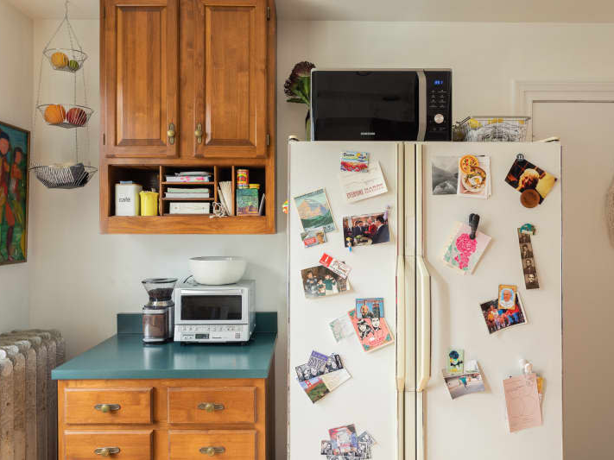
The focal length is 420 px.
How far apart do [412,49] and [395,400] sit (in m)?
1.77

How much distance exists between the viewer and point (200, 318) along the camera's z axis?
1.98 metres

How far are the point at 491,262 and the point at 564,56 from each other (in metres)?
1.46

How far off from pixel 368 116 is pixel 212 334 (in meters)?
1.20

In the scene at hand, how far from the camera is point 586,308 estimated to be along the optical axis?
2.25m

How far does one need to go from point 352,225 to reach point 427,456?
2.89 ft

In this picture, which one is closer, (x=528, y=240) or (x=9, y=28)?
(x=528, y=240)

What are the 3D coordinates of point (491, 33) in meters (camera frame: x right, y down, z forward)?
(1.00, -1.06, 2.25)

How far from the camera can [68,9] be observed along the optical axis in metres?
2.15

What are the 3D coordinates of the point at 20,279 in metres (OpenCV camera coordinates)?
(-1.48, 0.25, 2.19)

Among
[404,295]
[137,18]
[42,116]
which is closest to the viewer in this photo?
[404,295]

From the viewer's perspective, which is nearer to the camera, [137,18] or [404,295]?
[404,295]

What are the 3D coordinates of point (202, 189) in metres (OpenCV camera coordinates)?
(-0.50, -0.19, 2.01)

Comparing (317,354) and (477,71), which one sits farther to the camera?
(477,71)

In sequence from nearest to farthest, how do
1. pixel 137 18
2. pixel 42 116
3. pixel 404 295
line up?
pixel 404 295 < pixel 137 18 < pixel 42 116

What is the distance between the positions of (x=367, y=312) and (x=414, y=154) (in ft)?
1.98

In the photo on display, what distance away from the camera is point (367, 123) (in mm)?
1676

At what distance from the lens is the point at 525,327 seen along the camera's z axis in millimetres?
1523

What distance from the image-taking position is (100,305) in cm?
228

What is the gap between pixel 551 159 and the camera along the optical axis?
1.53 metres

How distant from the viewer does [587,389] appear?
7.33 ft

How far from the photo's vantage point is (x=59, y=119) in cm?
198

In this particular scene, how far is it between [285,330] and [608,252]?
1.80 meters
